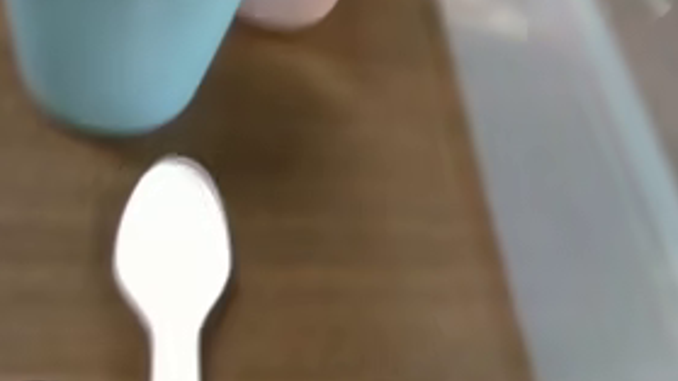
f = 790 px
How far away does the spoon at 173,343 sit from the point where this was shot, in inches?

9.2

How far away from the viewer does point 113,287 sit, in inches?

9.6

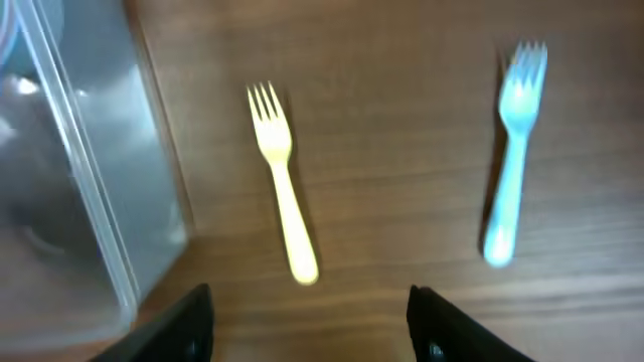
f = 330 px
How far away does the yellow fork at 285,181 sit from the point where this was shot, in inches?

9.8

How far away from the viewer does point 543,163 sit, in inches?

9.4

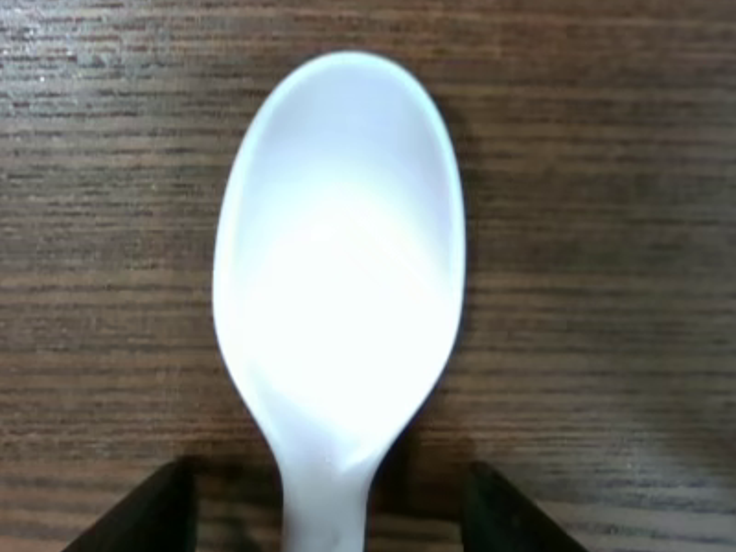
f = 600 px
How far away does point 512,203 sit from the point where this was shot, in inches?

3.3

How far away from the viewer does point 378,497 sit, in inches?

3.8

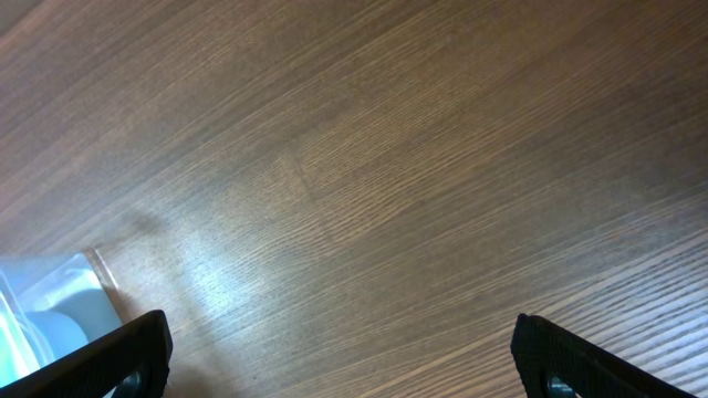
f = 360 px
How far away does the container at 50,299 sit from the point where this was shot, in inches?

14.7

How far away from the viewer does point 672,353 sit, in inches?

10.4

